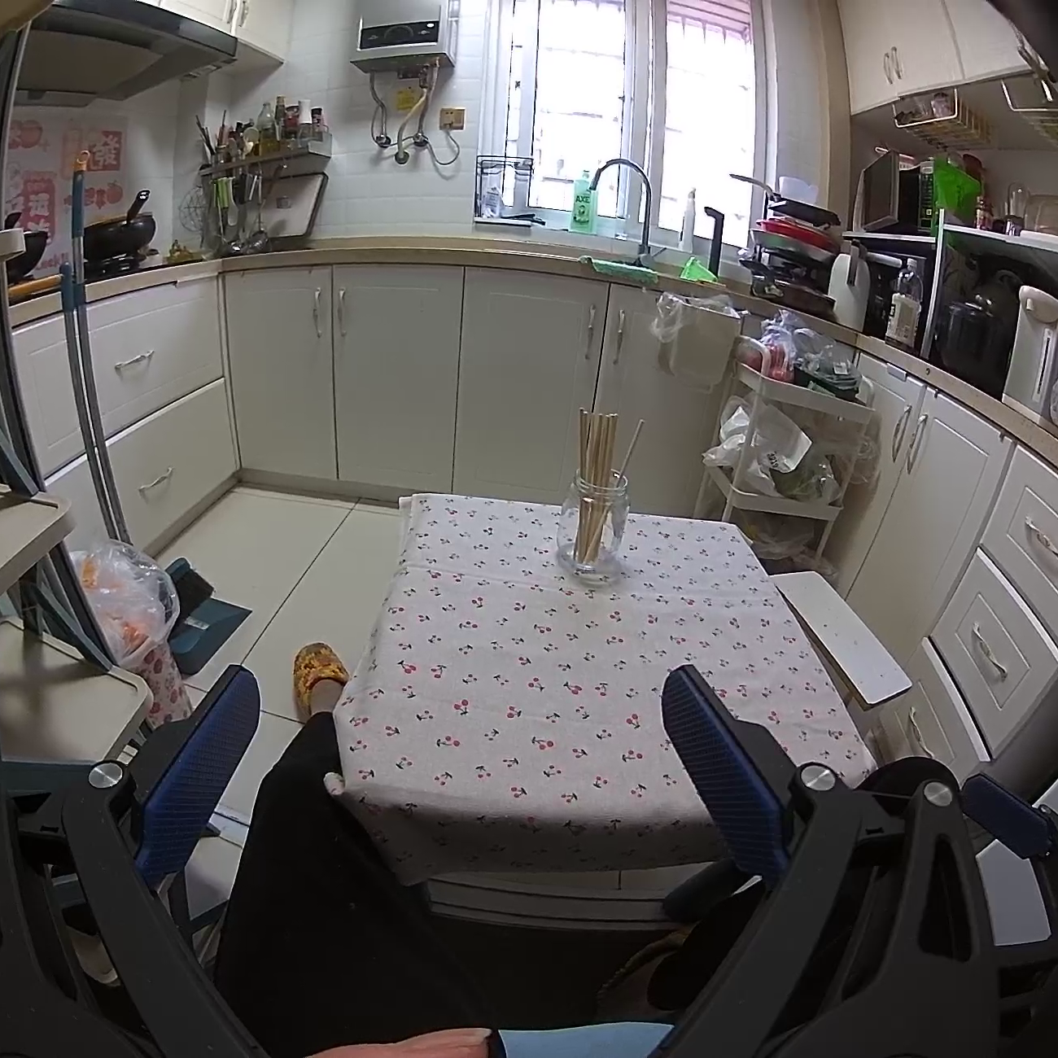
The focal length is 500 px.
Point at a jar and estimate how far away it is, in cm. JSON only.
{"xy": [594, 512], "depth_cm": 59.6}
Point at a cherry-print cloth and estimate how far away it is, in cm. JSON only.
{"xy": [500, 729], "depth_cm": 41.1}
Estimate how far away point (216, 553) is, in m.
1.329
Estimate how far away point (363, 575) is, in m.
1.300
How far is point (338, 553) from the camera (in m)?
1.371
